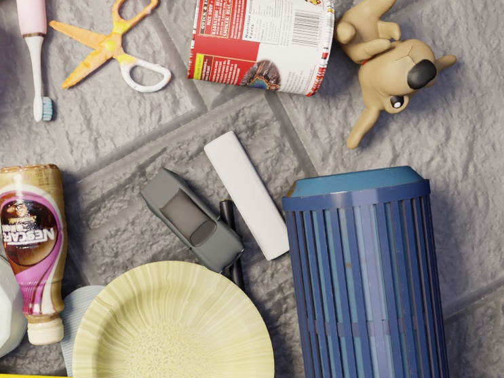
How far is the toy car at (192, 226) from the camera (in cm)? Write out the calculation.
Edge pixels: (150, 179), (234, 262)
True span: about 11.1 cm
Span in the image = sqrt((234 - 150)^2 + (262 - 179)^2) = 118 px
Focal length: about 620 px
Distance = focal length * true span / span in the image = 620 * 11.1 / 118 = 58.3 cm
